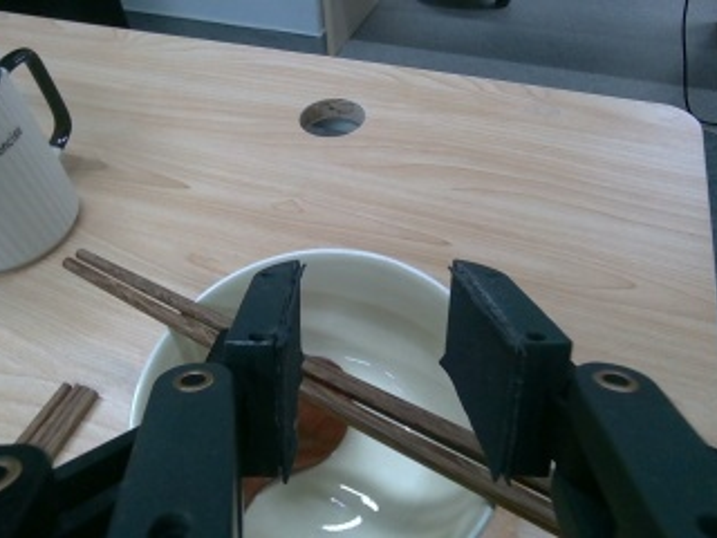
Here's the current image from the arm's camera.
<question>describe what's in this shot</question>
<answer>A black two-finger gripper is over a white bowl with a wooden spoon in it and a pair of brown chopsticks across it, on a light wood desk with a white mug and more wooden sticks at the left.</answer>
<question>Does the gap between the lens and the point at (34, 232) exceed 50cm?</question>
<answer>Nope</answer>
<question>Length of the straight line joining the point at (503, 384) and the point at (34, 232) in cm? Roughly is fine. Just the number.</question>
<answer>29</answer>
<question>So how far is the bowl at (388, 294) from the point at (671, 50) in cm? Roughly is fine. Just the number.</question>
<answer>175</answer>
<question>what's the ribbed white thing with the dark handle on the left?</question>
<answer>a mug</answer>
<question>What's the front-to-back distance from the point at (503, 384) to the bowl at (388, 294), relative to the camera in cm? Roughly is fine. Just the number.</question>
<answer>12</answer>
